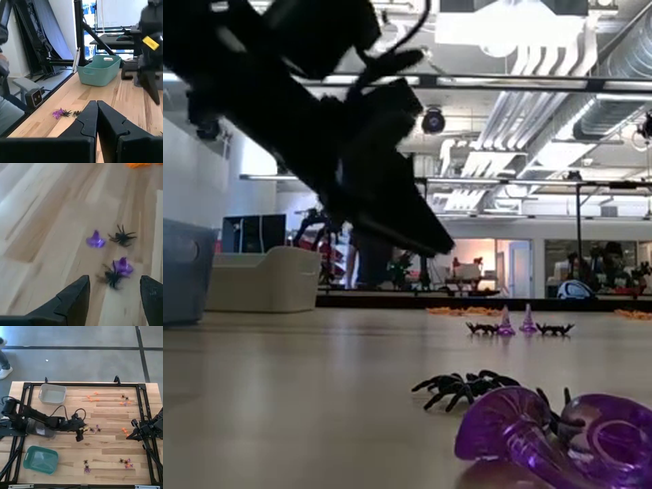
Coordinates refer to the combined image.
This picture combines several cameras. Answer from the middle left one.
the black spider located at (113, 279) forward separation from the jaw tips along the approach axis: 60 mm
